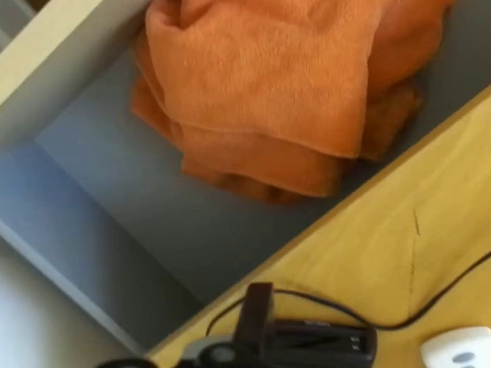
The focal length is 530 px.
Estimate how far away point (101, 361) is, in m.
0.622
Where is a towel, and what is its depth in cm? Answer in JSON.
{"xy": [273, 77], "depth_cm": 50.2}
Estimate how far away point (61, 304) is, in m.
0.618
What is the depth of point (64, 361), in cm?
57.4
